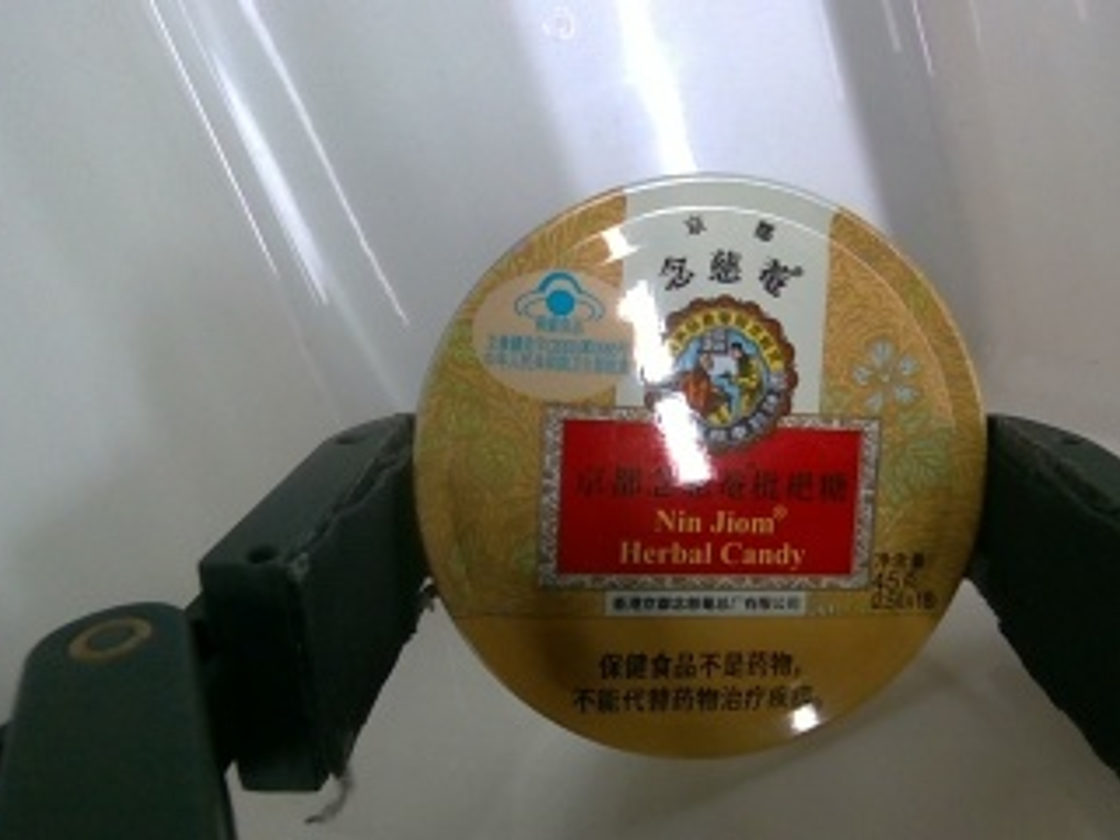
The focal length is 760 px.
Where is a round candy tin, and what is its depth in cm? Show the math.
Pixel: (701, 442)
Edge pixels: (700, 176), (700, 754)
Size in pixels = 754 − 176 = 578 px
Actual size ≈ 5.8 cm
Depth = focal length × actual size ÷ size in pixels = 760 × 5.8 ÷ 578 = 7.6 cm
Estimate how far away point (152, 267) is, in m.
0.158
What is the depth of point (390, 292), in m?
0.165
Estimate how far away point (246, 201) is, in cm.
15.7
